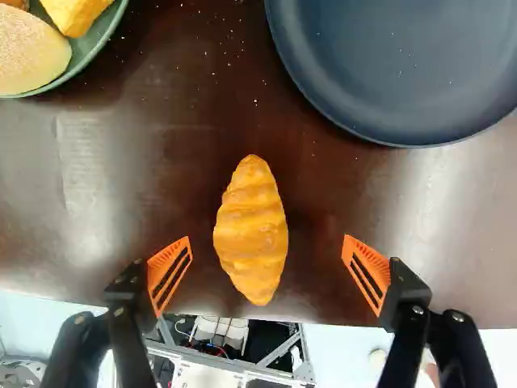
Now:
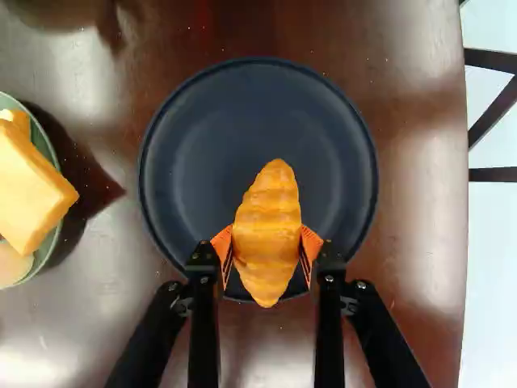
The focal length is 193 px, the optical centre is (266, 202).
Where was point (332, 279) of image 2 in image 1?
on the gripper
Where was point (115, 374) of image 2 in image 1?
on the gripper
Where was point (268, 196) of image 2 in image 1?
moved
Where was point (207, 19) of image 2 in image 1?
out of view
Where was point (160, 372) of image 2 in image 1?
on the gripper
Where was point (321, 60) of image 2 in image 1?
out of view
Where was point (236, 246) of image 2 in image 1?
moved
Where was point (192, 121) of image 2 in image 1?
out of view
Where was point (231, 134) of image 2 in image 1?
out of view
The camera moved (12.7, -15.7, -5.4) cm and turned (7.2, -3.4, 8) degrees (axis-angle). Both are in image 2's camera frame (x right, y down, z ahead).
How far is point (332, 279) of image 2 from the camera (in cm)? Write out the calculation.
In image 1: it moves with the camera, so can't triangulate
Depth ≈ 12.5 cm
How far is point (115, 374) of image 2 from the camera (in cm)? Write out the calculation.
In image 1: it moves with the camera, so can't triangulate
Depth ≈ 7.7 cm
